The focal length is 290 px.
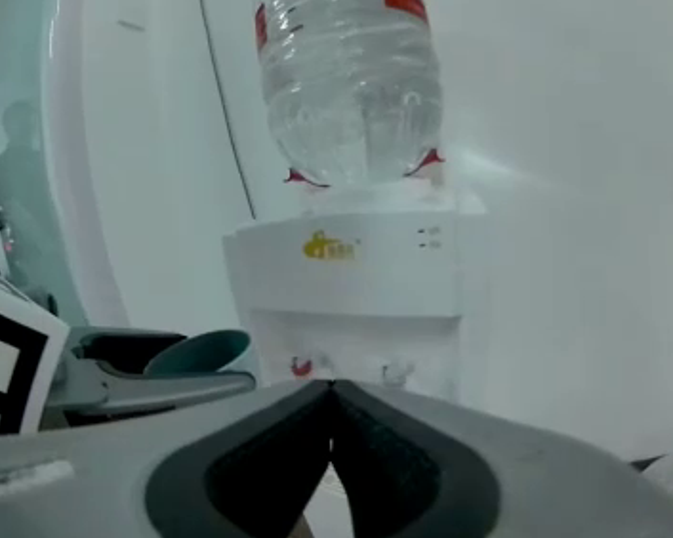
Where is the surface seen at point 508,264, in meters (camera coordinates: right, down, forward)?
(0.321, -0.003, 0.495)

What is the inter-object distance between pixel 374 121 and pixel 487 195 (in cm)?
28.7

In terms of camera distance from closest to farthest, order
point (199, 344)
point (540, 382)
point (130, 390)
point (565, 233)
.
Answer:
point (130, 390)
point (199, 344)
point (565, 233)
point (540, 382)

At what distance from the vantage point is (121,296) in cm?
62.8

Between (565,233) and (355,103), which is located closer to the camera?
(355,103)

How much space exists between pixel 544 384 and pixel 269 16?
82.2 cm

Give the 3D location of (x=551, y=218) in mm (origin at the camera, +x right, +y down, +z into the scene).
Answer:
(388, -82, 444)

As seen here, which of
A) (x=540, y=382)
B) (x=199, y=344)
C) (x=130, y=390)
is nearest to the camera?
(x=130, y=390)

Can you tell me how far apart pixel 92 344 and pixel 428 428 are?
0.217 m

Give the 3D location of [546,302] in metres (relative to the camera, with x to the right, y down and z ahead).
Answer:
(0.404, 0.073, 0.490)

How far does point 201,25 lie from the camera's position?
0.533 meters

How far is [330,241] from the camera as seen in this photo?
0.937 ft

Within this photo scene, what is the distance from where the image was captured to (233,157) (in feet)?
2.027

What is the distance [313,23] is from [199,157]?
1.673ft

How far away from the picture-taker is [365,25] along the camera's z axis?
253 millimetres

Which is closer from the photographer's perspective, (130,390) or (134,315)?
(130,390)

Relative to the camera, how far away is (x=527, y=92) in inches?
15.36

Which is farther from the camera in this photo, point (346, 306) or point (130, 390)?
point (346, 306)

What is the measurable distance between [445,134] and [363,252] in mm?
337

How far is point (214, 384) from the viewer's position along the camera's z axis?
15.0 centimetres

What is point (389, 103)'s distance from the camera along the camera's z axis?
0.291 metres

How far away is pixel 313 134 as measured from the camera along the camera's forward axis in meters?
0.325

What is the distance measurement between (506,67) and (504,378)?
614 mm
